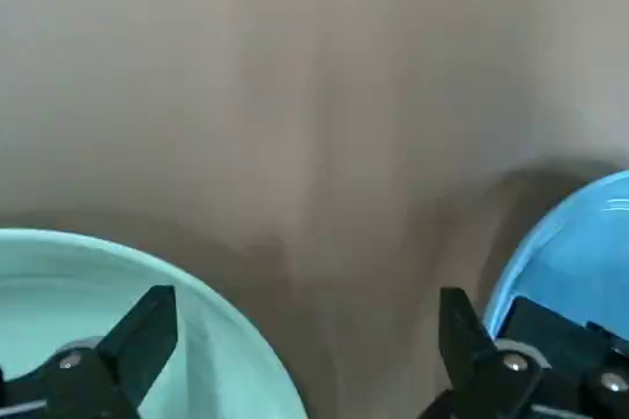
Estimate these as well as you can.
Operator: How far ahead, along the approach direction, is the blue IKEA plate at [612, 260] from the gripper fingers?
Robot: 2.5 inches
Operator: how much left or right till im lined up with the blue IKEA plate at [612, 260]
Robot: Right by 5.7 inches
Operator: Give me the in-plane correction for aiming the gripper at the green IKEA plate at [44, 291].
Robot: Left by 3.5 inches and up by 0.2 inches
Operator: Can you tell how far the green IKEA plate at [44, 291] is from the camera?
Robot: 5.8 inches
